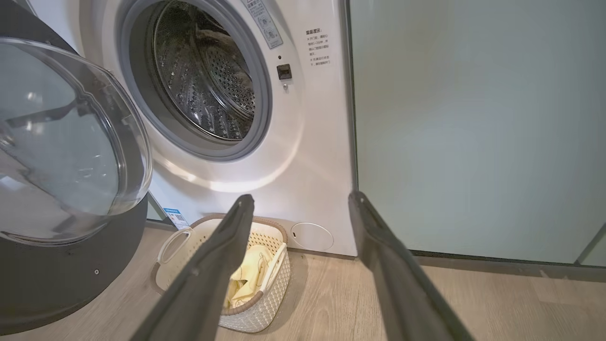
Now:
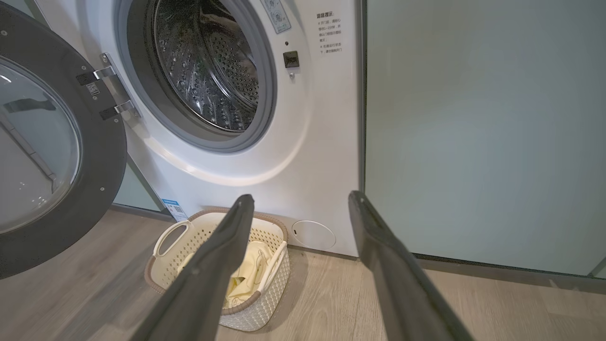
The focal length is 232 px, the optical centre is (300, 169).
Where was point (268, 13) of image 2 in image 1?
[261, 31]
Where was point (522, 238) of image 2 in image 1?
[509, 231]
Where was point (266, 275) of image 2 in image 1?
[268, 276]
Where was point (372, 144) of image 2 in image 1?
[363, 147]
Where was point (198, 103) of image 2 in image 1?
[196, 114]
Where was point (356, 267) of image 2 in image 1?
[354, 267]
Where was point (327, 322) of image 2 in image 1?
[328, 320]
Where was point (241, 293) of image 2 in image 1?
[244, 295]
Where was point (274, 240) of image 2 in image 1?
[274, 243]
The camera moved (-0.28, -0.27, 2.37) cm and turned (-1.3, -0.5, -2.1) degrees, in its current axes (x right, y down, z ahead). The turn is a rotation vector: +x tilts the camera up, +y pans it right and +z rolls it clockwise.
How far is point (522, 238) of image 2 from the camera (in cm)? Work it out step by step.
In image 1: (509, 231)
Lens distortion: too large to triangulate
Depth by eye: about 39.3 cm
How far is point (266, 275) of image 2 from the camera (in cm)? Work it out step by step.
In image 1: (268, 276)
Lens distortion: small
Without the rotation = (268, 276) rotated by (1.3, 0.5, 2.1) degrees = (267, 268)
Shift in y = 268 - 275 = -7 px, too small to triangulate
Depth by eye: about 40.8 cm
